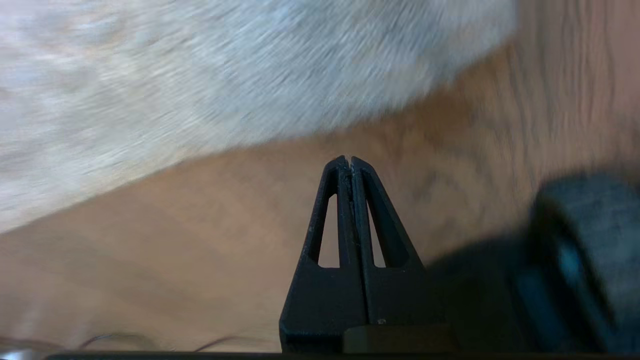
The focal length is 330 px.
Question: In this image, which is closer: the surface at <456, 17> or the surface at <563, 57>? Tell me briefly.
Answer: The surface at <456, 17>, I think.

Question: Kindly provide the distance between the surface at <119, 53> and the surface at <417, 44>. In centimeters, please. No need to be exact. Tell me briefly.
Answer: Best guess: 20cm.

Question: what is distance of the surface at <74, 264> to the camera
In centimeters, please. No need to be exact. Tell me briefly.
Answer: Looks like 46cm.

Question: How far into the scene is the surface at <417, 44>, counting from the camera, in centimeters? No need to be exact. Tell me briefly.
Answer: The surface at <417, 44> sits about 22cm away.

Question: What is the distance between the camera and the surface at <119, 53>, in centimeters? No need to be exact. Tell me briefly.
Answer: Estimated at 22cm.

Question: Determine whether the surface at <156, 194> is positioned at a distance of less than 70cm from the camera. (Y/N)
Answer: Y.

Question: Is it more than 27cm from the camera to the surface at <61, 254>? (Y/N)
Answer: Y.

